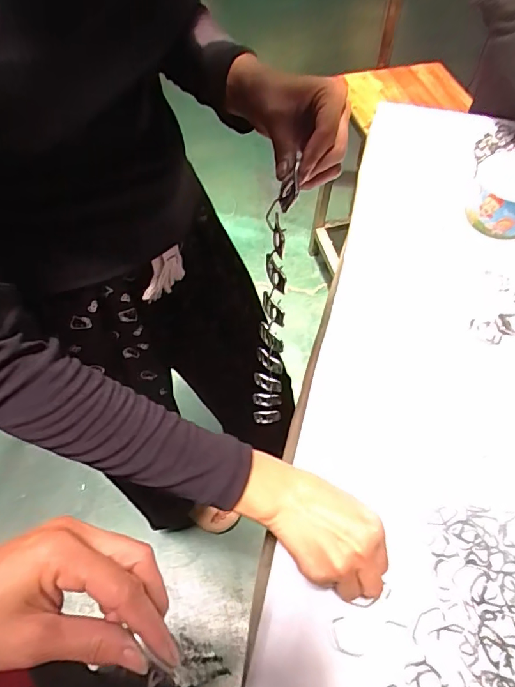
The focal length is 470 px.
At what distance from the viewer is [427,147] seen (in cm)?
70.8

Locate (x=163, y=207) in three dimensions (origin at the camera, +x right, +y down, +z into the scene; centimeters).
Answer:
(-8.4, -12.0, 41.3)

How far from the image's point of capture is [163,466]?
0.33 meters

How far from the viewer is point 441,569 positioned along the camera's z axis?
15.74 inches

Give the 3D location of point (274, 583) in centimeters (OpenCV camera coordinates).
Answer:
(1.4, 20.2, 39.1)

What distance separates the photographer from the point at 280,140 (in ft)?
1.21

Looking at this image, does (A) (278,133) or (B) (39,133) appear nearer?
(B) (39,133)

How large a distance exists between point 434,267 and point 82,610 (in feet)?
3.47

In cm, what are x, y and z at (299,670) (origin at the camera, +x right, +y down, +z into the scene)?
(3.3, 25.2, 35.8)

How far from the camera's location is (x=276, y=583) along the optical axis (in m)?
0.39

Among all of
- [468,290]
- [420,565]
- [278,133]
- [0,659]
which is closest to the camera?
[0,659]

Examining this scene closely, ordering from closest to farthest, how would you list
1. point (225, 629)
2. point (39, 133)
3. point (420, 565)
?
point (39, 133)
point (420, 565)
point (225, 629)

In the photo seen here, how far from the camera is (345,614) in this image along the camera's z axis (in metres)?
0.38

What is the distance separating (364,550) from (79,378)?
0.765 feet

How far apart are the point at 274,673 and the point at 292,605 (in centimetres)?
4.8

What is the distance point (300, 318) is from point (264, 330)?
102.5 cm

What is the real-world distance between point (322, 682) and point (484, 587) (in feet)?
0.51

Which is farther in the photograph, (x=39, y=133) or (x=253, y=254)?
(x=253, y=254)

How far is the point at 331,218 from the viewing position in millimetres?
1587

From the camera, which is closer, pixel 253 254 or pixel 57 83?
pixel 57 83

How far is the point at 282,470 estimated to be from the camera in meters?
0.37

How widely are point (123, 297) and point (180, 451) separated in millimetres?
181

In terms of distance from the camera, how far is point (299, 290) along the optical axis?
5.245 feet
